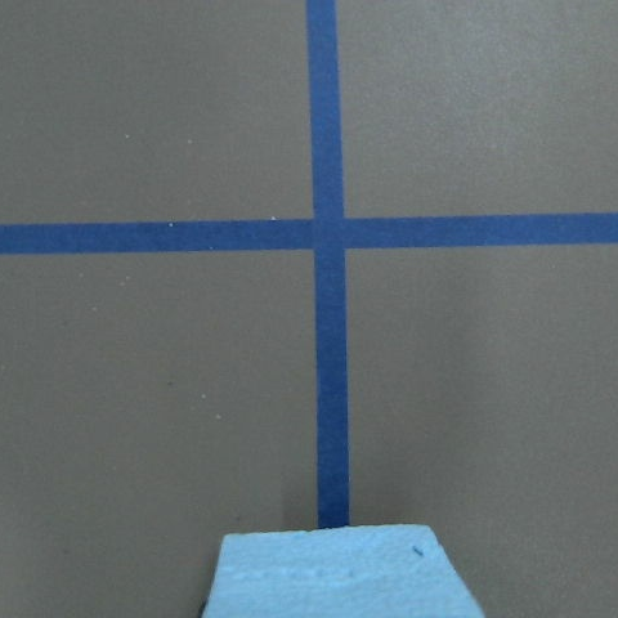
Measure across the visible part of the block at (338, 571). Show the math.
True size ~ 5.8 cm
Opposite edges: (216, 571), (455, 571)
Size in pixels = 455 - 216 = 239 px
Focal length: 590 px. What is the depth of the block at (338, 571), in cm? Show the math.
Depth = focal length * true size / size in pixels = 590 * 5.8 / 239 = 14.3 cm
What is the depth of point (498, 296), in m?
0.190
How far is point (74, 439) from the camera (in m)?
0.191
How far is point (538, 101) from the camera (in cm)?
19.4
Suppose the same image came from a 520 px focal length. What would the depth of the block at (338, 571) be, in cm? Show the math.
Depth = focal length * true size / size in pixels = 520 * 5.8 / 239 = 12.6 cm
